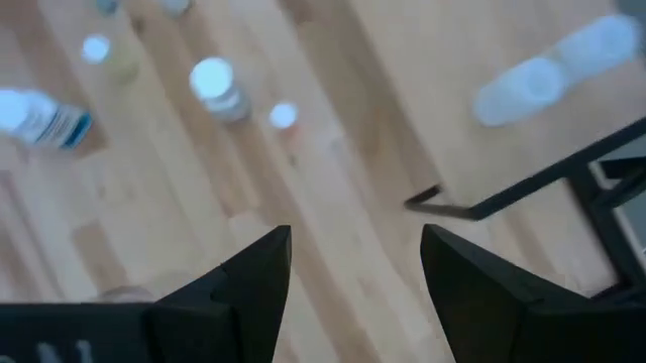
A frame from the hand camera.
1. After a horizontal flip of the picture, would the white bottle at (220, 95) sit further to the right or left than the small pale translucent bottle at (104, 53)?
left
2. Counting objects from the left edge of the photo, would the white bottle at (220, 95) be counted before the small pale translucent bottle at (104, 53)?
no
